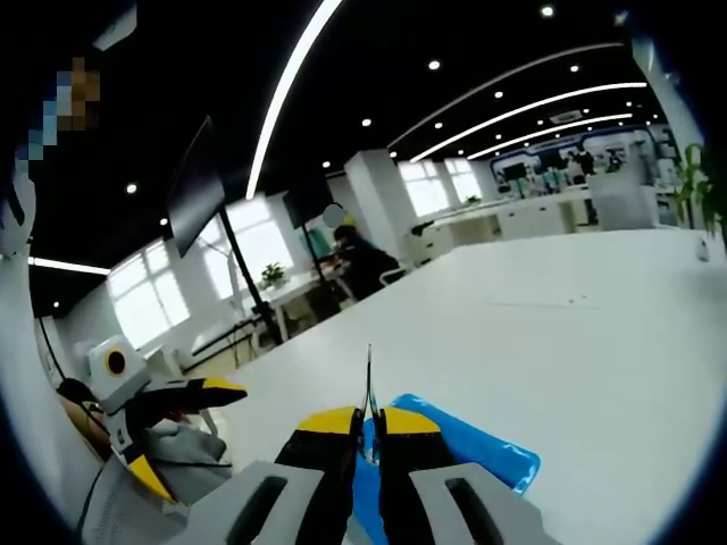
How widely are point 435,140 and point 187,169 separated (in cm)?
520.2

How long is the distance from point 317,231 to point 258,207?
9.393ft

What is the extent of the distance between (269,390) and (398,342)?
0.30m

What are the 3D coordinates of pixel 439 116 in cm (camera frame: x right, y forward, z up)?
(128.1, 327.8, 313.0)

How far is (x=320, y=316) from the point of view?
2757mm

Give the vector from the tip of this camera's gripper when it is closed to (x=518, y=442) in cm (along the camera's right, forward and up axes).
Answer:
(14.6, 4.2, -8.6)

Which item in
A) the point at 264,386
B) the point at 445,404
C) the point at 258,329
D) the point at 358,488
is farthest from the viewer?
the point at 258,329

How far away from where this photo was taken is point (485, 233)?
129.11 inches

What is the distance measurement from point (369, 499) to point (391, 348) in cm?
31.6

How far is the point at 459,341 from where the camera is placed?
1.288 feet

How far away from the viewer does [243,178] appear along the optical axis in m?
3.31

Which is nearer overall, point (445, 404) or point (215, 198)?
point (445, 404)

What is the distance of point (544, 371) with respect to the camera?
0.764ft

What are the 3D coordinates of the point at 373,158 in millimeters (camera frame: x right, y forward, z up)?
(113, 3868, 2430)

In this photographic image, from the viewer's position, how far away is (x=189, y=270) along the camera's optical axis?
10.914ft

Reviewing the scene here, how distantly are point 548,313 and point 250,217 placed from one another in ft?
14.91

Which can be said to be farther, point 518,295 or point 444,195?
point 444,195

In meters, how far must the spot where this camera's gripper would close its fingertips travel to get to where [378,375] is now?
0.28

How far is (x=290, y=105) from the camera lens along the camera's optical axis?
6.853 ft

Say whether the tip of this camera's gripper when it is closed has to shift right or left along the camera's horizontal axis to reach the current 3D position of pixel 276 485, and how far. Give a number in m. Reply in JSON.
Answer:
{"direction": "left", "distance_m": 0.028}

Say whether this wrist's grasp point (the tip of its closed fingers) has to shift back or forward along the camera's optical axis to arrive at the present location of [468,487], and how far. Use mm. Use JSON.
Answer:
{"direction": "back", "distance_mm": 81}

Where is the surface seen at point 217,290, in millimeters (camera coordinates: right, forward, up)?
(-2591, 3592, 39)

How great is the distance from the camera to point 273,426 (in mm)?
333

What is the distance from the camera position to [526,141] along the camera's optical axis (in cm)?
401.3

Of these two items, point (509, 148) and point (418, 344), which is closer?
point (418, 344)

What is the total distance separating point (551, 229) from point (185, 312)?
17.382 feet

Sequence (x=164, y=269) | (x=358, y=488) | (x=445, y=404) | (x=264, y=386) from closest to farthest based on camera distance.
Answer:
(x=358, y=488) < (x=445, y=404) < (x=264, y=386) < (x=164, y=269)
